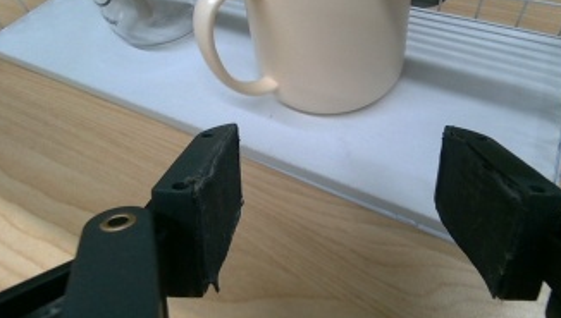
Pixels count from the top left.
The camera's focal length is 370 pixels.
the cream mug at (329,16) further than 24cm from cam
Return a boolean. false
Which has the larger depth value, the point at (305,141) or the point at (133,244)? the point at (305,141)
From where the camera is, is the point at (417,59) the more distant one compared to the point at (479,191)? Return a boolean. true
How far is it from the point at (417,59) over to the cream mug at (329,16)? 9.2cm
